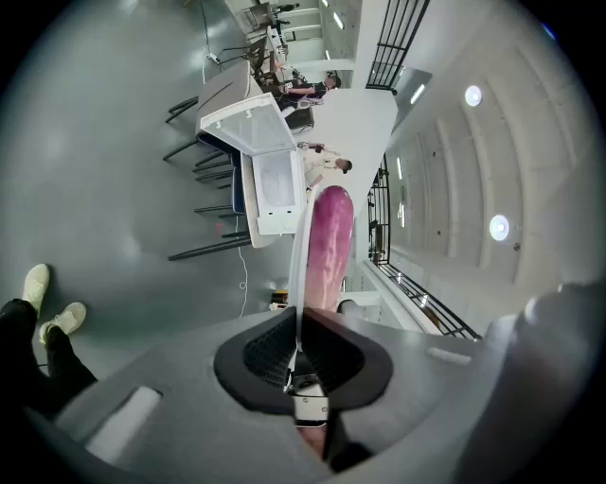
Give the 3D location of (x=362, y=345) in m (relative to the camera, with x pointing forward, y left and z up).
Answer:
(0.056, -0.029, -0.050)

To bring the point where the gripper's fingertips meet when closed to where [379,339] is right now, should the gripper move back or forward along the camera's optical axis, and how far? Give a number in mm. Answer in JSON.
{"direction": "back", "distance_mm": 52}

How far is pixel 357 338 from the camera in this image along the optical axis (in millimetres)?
62

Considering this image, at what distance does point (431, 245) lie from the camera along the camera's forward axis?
4.009 m

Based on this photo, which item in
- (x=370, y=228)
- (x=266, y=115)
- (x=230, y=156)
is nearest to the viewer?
(x=266, y=115)

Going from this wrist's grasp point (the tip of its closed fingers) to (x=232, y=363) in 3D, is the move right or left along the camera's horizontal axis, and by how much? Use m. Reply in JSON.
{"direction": "left", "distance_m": 0.036}

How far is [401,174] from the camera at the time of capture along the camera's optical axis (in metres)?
4.919

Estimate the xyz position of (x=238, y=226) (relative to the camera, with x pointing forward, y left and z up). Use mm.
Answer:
(1701, 786, 188)

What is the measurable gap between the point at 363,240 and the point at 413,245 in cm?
215.1

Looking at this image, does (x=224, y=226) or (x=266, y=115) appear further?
(x=224, y=226)

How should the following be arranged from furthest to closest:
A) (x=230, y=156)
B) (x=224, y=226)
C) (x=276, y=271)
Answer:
(x=276, y=271) > (x=224, y=226) > (x=230, y=156)

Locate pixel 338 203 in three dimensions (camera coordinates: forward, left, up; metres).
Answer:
(0.118, -0.032, 0.032)

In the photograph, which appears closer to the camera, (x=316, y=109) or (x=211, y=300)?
(x=211, y=300)

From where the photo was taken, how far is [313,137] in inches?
128.52

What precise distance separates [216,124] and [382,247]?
5918 millimetres

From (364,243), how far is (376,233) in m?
0.659

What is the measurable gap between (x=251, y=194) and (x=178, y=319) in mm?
1145

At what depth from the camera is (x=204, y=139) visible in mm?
652

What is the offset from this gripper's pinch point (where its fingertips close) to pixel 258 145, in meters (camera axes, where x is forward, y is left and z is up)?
(0.446, 0.195, 0.485)

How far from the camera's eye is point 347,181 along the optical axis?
3485mm

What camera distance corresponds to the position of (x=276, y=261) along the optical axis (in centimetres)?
293.9

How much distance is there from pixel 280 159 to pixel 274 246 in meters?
2.242

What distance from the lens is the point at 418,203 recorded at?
4.767 metres

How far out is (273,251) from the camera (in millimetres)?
2756

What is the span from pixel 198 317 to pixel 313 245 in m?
1.501

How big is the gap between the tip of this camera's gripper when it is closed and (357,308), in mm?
86

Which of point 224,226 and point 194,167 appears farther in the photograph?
point 224,226
